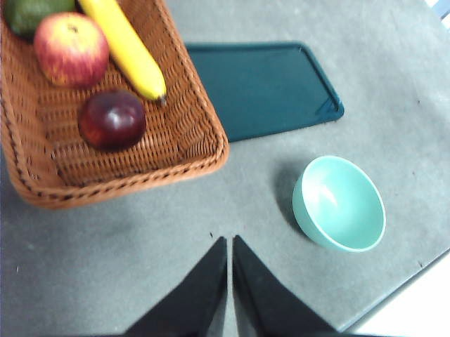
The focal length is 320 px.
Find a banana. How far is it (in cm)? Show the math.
Location: (126, 45)
Edges: (112, 57), (140, 39)
Apparent size = sqrt((140 - 112)^2 + (57 - 39)^2) = 33 px
Actual size: about 3.9 cm
Depth = focal length * actual size / apparent size = 320 * 3.9 / 33 = 37.8 cm
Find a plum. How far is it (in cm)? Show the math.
Location: (112, 119)
Edges: (79, 128), (145, 113)
Apparent size = sqrt((145 - 79)^2 + (128 - 113)^2) = 68 px
Actual size: about 6.3 cm
Depth = focal length * actual size / apparent size = 320 * 6.3 / 68 = 29.6 cm
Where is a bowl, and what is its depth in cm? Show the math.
Location: (340, 203)
Edges: (292, 203), (383, 203)
Apparent size = 383 - 292 = 91 px
Actual size: about 11.9 cm
Depth = focal length * actual size / apparent size = 320 * 11.9 / 91 = 41.8 cm
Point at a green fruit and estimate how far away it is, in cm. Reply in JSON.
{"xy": [31, 12], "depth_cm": 32.0}
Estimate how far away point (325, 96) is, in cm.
54.0
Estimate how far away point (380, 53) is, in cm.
68.4
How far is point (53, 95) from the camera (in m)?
0.341
